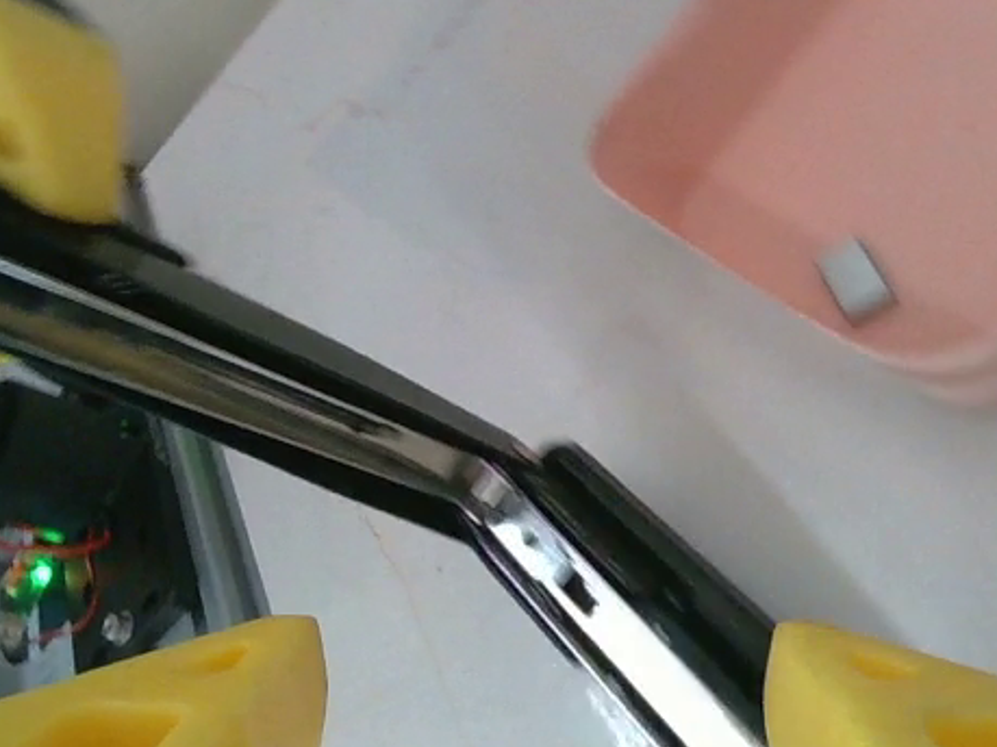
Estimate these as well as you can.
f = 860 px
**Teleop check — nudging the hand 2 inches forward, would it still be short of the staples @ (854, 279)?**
Yep

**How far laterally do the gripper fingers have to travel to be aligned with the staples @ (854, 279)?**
78 millimeters to the right

